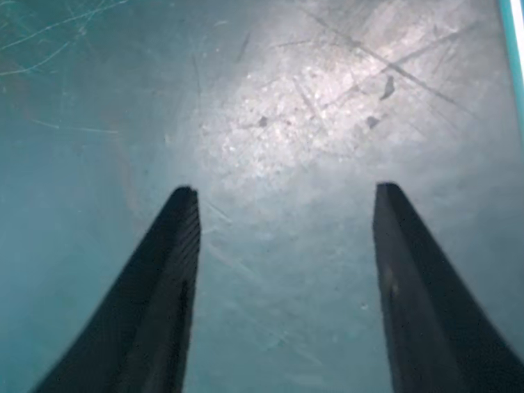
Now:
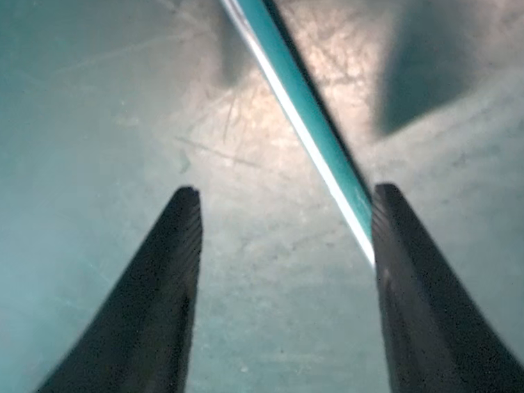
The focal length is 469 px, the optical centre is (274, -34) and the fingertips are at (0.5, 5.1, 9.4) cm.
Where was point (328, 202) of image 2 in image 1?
[507, 147]
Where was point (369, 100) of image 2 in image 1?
out of view
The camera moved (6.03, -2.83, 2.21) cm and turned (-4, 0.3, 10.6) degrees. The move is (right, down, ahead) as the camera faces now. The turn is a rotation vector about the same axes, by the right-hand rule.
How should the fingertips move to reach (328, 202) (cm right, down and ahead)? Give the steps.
In image 1: (507, 147)
Lens distortion: small
Corrected for the turn = (507, 147) rotated by (4, -0.3, -10.6) degrees = (525, 66)
Disparity in x = 525 - 328 = 197 px
Pixels from centre = 525 - 274 = 251 px
Depth = (focal length · move right - pixels from centre · move ahead) / disparity = (469 · 6.03 - 251 · 2.21) / 197 = (2828.07 - 554.71) / 197 = 2273.36 / 197 = 11.5 cm
Right of the camera ≈ 1.3 cm
Down from the camera ≈ 5.5 cm
Offset = (right, down, depth) - fingertips = (1.3, 5.5, 11.5) - (0.5, 5.1, 9.4) = (0.8, 0.4, 2.1) cm
If I closed now, would that point be between the fingertips? no
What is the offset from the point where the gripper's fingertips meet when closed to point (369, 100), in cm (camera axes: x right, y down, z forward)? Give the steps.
In image 1: out of view, so can't triangulate
Depth ≈ 10.1 cm
Right of the camera ≈ 2.0 cm
Down from the camera ≈ 2.7 cm
Offset = (right, down, depth) - fingertips = (2.0, 2.7, 10.1) - (0.5, 5.1, 9.4) = (1.5, -2.4, 0.7) cm
If I closed now, would that point be between the fingertips? no
